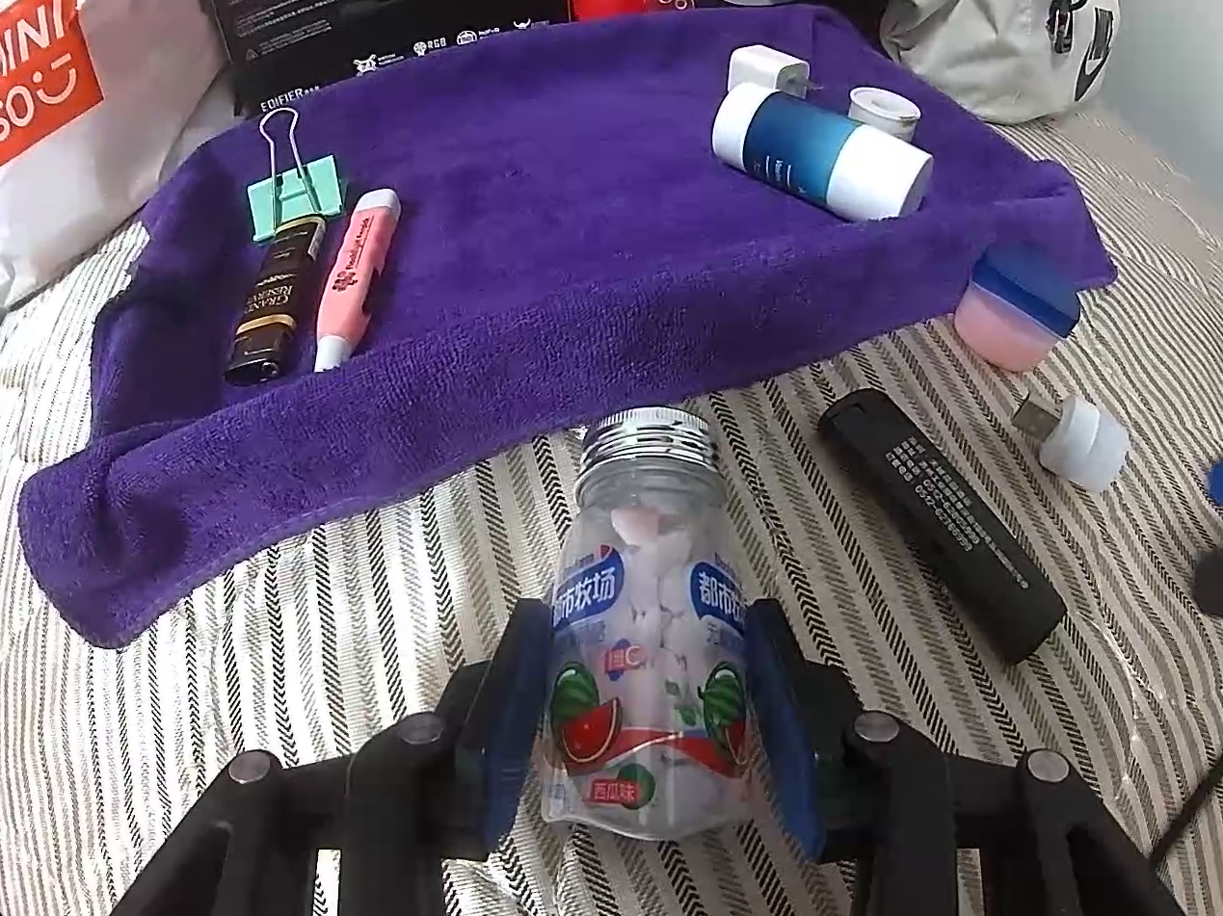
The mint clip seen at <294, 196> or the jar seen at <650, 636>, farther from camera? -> mint clip
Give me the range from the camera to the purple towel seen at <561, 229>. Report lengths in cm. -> 18.9
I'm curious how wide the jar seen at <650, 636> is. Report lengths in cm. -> 3.4
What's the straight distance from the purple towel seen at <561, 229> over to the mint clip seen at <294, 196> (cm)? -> 11.7
